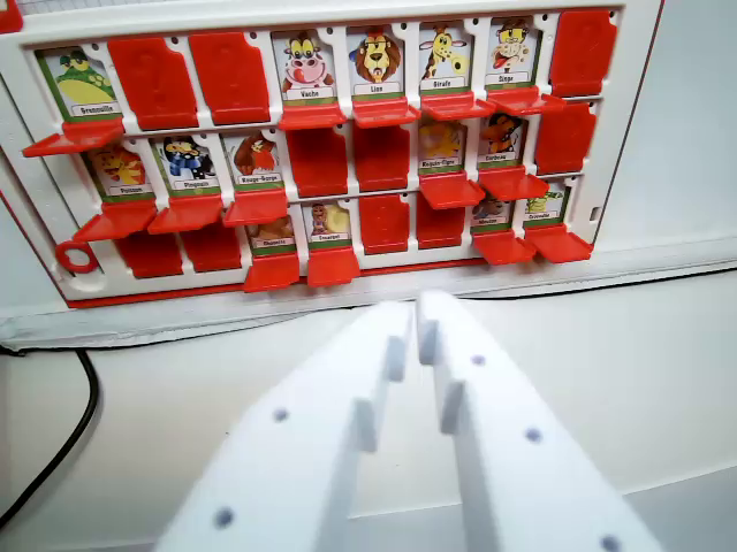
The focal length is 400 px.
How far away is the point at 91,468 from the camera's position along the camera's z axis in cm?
22.5

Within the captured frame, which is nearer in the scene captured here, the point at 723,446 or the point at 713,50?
the point at 713,50

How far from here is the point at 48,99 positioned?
16.9cm

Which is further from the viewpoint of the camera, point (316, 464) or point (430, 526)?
point (430, 526)

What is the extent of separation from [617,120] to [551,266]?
0.293 ft

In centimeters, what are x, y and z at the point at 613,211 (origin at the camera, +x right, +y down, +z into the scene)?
(15.0, -3.1, 24.8)

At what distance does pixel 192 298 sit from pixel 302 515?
20.8 centimetres

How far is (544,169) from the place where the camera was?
0.216 m

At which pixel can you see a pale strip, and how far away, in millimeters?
[230,315], 237 millimeters

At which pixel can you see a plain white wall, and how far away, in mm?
(691, 128), 231 mm

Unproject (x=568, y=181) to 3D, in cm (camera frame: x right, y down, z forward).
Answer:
(11.0, -4.4, 22.1)

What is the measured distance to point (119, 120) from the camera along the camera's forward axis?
178 millimetres

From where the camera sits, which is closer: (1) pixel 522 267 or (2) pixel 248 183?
(2) pixel 248 183

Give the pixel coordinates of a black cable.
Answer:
(78, 427)

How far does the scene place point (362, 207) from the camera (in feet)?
0.707

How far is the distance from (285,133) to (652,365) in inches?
10.37

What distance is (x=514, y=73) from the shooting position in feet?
0.631

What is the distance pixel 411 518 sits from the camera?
22.9 centimetres

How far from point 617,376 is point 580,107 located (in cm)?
16.8

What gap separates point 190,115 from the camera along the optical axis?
17.9 centimetres
